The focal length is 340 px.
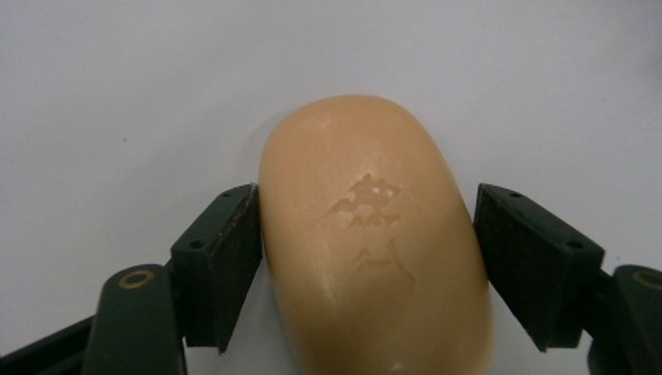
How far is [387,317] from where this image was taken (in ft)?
0.24

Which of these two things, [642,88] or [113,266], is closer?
[113,266]

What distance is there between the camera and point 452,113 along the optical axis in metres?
0.12

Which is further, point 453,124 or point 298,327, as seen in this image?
point 453,124

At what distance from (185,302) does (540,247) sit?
0.237 ft

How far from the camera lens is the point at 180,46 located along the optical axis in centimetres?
12.8

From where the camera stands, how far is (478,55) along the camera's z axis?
13.1 cm

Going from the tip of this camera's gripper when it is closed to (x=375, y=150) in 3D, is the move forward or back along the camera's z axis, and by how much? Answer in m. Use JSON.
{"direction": "back", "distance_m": 0.030}

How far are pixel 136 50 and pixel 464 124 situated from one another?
0.12m

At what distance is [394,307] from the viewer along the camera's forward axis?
73 millimetres

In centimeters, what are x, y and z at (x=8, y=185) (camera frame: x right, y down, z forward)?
(-10.7, -0.1, 11.2)

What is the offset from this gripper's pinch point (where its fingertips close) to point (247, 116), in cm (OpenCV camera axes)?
(-3.9, -3.3, 0.8)

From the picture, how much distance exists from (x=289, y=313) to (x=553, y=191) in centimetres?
9.8

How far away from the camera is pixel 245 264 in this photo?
81 millimetres

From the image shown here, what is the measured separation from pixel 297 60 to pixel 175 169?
0.06 metres

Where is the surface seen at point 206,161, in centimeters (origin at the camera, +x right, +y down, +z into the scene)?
(-4.3, -0.9, 11.6)

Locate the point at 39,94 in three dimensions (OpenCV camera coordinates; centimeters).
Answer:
(-10.5, -3.4, 12.1)

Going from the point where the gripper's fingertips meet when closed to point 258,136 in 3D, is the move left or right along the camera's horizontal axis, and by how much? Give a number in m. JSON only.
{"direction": "left", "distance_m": 0.035}

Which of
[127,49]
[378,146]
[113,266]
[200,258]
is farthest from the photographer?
[127,49]

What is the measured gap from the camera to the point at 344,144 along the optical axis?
0.277 feet

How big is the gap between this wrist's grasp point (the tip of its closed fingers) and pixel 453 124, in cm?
4.7

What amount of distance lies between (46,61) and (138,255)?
0.08 m

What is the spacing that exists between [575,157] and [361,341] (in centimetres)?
10.4

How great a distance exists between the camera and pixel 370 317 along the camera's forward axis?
0.07 metres

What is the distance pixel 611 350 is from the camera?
0.193ft

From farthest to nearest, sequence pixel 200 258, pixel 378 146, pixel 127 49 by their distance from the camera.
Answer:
1. pixel 127 49
2. pixel 378 146
3. pixel 200 258

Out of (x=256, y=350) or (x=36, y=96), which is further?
(x=36, y=96)
